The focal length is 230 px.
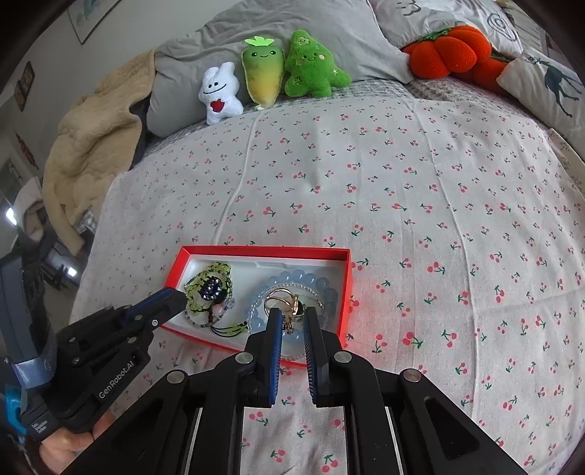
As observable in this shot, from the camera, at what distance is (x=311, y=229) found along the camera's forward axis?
0.246m

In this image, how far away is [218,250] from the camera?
214mm

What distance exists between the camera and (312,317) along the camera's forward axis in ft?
0.345

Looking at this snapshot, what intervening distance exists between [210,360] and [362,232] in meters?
0.207

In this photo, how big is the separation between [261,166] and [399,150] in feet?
0.702

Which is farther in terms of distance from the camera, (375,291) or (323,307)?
(375,291)

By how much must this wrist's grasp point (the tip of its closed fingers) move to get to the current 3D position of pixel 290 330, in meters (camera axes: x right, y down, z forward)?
(-0.003, 0.018, 0.031)

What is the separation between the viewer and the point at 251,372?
0.072 meters

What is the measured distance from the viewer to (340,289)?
0.168 metres

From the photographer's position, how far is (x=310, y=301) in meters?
0.170

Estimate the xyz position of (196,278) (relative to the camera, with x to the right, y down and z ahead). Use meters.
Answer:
(-0.100, 0.022, 0.216)

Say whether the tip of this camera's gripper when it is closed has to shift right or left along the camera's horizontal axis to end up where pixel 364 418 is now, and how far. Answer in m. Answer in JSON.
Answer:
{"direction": "right", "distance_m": 0.018}

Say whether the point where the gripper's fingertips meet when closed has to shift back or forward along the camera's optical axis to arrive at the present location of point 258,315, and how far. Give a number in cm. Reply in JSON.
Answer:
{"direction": "forward", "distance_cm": 4.6}

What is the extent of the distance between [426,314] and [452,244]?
8.1cm

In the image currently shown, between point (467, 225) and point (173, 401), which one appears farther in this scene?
point (467, 225)

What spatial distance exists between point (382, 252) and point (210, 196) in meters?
0.276

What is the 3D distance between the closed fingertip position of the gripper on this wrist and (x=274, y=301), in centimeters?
4.8

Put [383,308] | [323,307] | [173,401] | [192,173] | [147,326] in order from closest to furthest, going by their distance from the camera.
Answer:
[173,401]
[147,326]
[323,307]
[383,308]
[192,173]

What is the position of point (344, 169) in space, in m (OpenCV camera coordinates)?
(0.069, -0.118, 0.284)

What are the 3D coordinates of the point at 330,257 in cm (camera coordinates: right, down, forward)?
(3.0, 0.1, 18.2)

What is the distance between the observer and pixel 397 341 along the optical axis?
0.167 m

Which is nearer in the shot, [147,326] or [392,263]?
[147,326]

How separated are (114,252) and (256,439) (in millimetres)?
452

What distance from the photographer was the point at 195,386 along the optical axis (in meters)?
0.063

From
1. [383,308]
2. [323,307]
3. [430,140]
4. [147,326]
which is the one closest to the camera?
[147,326]

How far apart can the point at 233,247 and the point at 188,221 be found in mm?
165

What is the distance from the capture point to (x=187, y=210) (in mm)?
338
